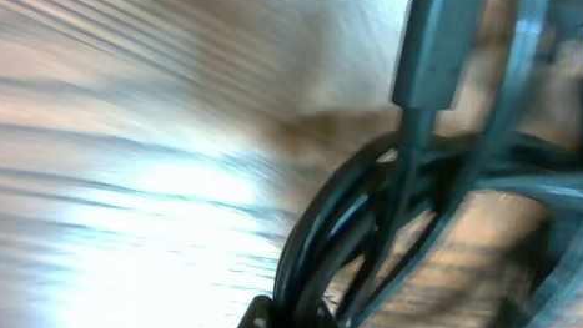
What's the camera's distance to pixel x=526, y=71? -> 134 millimetres.
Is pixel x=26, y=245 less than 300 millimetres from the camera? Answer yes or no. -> Yes.
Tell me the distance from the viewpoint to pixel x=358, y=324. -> 162 millimetres.
